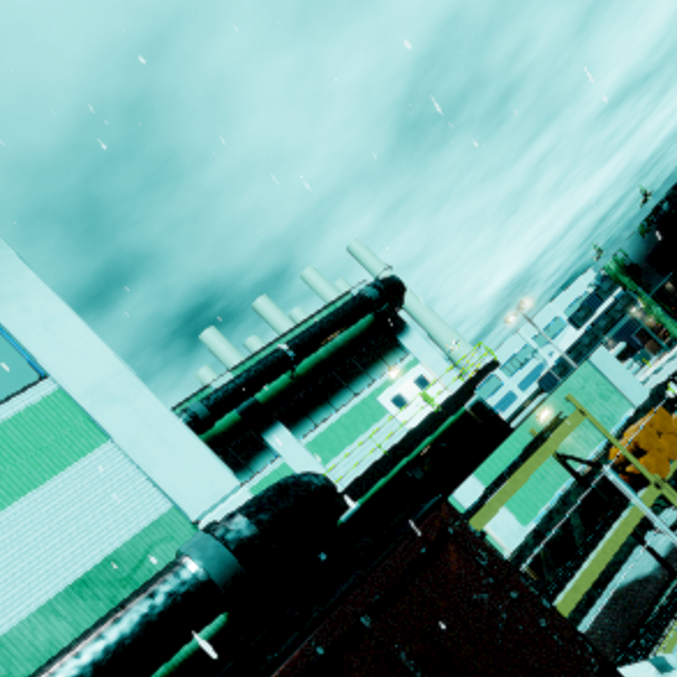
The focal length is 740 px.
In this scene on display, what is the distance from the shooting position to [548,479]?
23283 mm

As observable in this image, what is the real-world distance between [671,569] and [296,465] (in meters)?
17.5

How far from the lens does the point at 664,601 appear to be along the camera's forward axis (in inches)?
550

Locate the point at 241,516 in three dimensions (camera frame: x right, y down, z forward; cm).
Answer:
(-132, 264, 1103)

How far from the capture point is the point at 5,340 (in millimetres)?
13636

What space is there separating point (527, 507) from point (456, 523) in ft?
52.6

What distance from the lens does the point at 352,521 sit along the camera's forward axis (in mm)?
27084

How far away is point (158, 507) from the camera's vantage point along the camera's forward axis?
12.5m

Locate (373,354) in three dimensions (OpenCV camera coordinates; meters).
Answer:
(1.83, 0.89, 34.14)

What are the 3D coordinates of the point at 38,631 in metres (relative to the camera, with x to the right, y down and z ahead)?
(-4.15, 4.26, 11.22)

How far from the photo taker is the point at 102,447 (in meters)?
12.8

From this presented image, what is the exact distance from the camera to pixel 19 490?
12.2m

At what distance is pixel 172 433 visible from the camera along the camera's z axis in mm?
12955

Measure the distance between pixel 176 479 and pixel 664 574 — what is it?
37.6 feet

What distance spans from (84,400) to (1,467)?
5.02 ft

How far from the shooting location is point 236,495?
1259 centimetres

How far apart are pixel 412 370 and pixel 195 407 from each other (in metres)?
9.91
